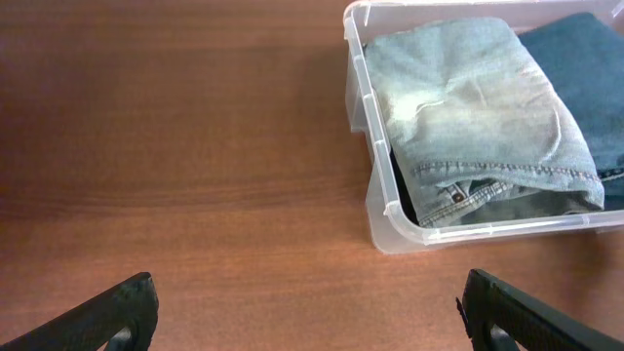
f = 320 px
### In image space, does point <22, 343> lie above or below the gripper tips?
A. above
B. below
B

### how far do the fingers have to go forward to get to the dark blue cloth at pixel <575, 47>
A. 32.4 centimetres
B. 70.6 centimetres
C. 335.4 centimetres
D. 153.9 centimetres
A

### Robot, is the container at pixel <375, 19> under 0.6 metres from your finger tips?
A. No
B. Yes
B

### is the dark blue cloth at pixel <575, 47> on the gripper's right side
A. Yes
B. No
A

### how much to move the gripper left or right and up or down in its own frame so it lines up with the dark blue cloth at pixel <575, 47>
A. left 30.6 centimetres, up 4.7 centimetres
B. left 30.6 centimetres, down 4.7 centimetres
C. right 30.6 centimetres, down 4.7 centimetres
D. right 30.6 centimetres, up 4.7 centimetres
D

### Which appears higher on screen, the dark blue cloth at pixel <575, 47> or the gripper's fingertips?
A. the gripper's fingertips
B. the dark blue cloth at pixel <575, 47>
B

